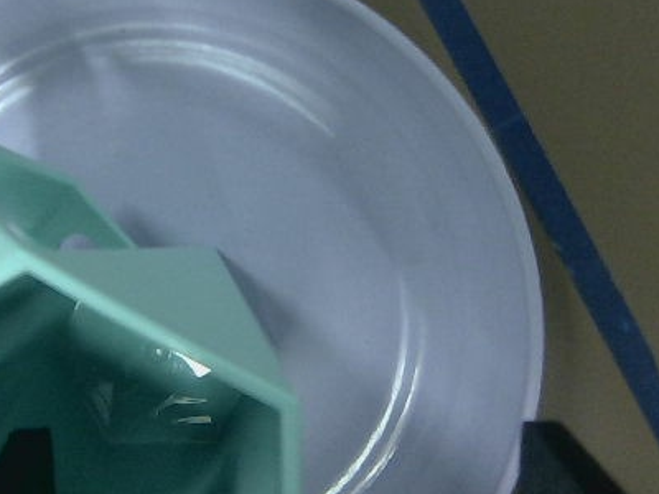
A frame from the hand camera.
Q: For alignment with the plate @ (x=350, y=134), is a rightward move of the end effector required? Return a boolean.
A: true
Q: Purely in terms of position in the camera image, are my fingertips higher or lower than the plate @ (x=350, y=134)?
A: In the camera image, the fingertips appear lower than the plate @ (x=350, y=134).
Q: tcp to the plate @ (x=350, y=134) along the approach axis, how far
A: Something like 1.9 in.
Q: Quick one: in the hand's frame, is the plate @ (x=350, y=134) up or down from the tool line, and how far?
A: It's 2.4 in up in the gripper's frame.
